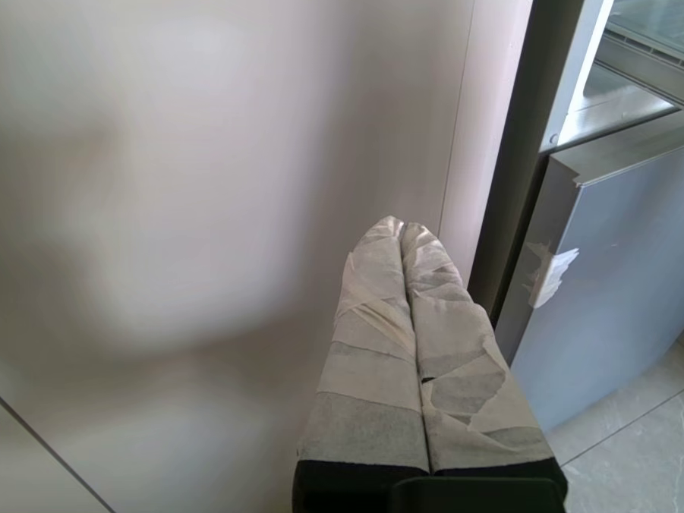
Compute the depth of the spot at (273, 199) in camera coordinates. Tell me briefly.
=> Somewhere near 44.4 centimeters.
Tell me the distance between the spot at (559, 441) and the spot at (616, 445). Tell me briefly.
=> Close to 13.0 centimeters.
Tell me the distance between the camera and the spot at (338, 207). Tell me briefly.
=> Approximately 48.7 centimeters.
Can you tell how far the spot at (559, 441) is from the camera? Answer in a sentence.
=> The spot at (559, 441) sits about 113.5 centimeters away.
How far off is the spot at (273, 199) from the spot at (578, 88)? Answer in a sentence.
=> The distance is about 33.3 centimeters.
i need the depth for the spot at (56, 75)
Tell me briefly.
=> About 30.6 centimeters.
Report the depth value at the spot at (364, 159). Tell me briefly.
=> Maybe 46.1 centimeters.
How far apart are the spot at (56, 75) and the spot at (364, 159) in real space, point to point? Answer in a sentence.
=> The distance is about 24.8 centimeters.
